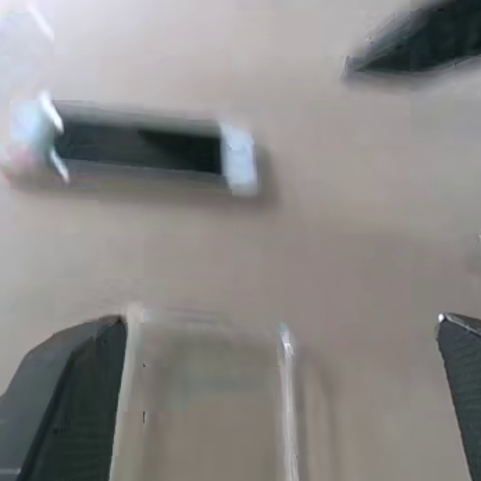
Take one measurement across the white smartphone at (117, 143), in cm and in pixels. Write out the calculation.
Actual size ≈ 12.5 cm
Edges: (13, 132), (254, 159)
Size in pixels = √((254 - 13)² + (159 - 132)²) = 243 px
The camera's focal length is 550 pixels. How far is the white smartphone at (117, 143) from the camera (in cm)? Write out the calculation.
Distance = focal length · actual size / size in pixels = 550 · 12.5 / 243 = 28.3 cm
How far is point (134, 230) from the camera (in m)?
0.241
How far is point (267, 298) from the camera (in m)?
0.225
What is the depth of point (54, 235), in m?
0.233
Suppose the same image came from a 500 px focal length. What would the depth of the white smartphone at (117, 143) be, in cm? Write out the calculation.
Distance = focal length · actual size / size in pixels = 500 · 12.5 / 243 = 25.7 cm
